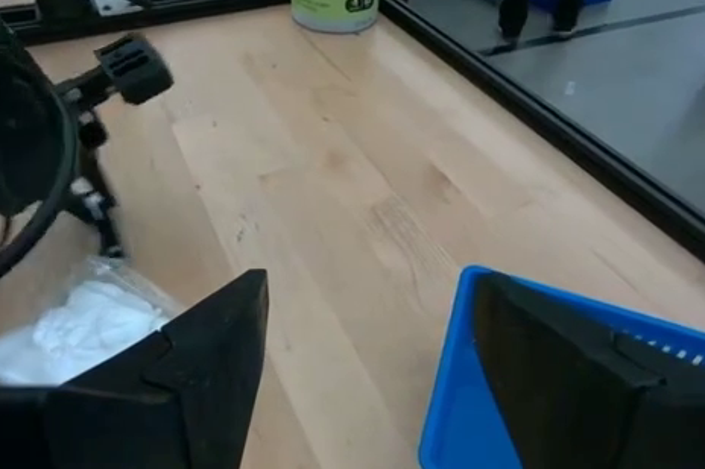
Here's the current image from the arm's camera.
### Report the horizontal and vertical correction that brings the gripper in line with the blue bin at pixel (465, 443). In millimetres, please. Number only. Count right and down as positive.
[63, 142]

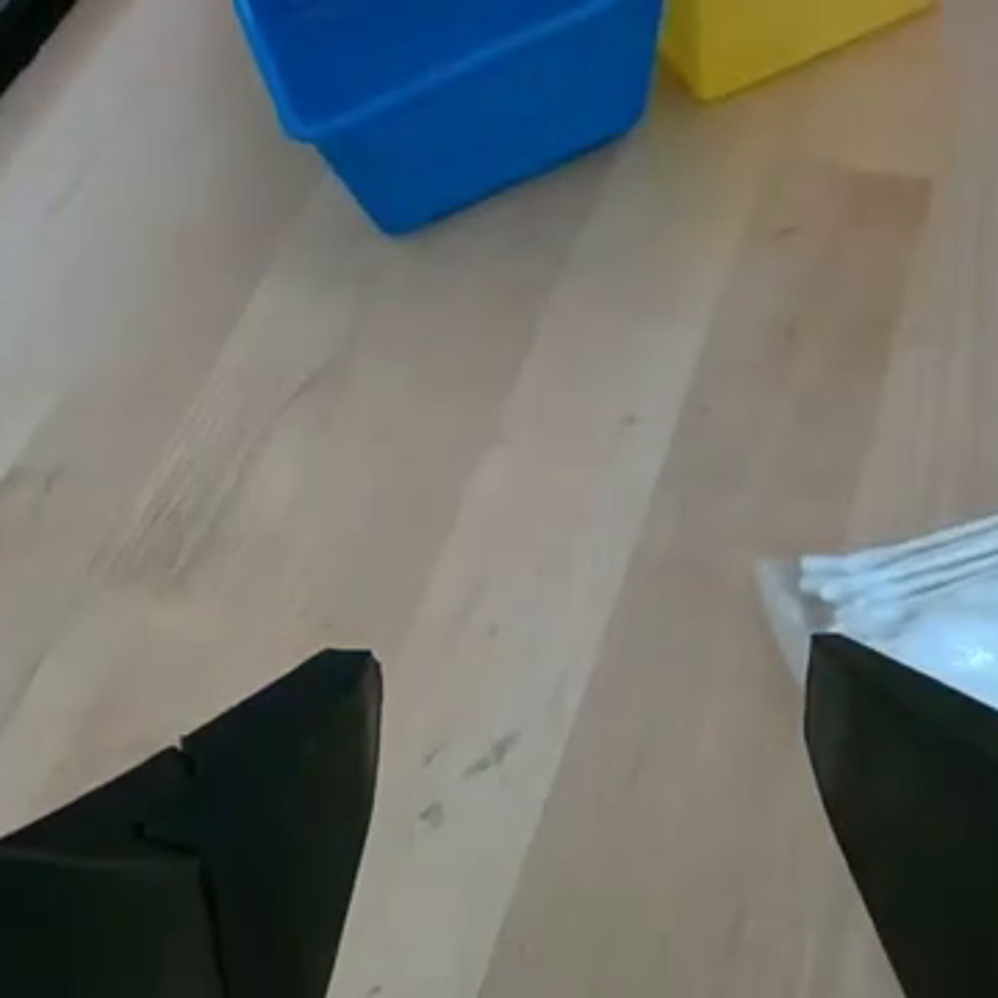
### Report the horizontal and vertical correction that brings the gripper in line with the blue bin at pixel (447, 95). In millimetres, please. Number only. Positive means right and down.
[-26, -77]

